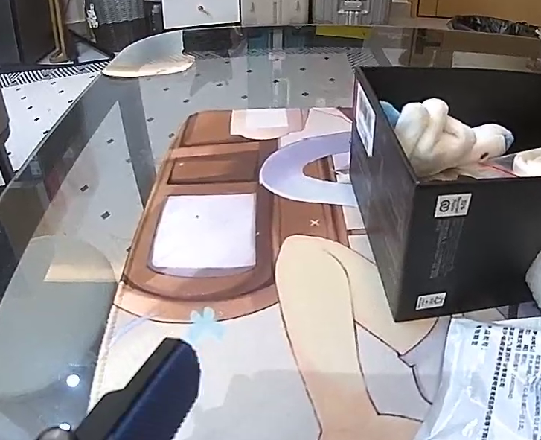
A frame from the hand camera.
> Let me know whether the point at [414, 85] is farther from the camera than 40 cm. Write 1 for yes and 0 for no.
0
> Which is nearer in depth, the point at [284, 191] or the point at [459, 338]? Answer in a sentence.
Between the point at [284, 191] and the point at [459, 338], the lens is nearest to the point at [459, 338].
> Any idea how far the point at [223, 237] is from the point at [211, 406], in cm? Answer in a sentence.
The point at [223, 237] and the point at [211, 406] sit about 10.1 cm from each other.
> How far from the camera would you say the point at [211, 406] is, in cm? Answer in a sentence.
Looking through the camera, the point at [211, 406] is about 17.0 cm away.
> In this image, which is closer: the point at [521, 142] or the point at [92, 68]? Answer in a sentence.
In this photo, of the point at [521, 142] and the point at [92, 68], the one closer to the camera is the point at [521, 142].
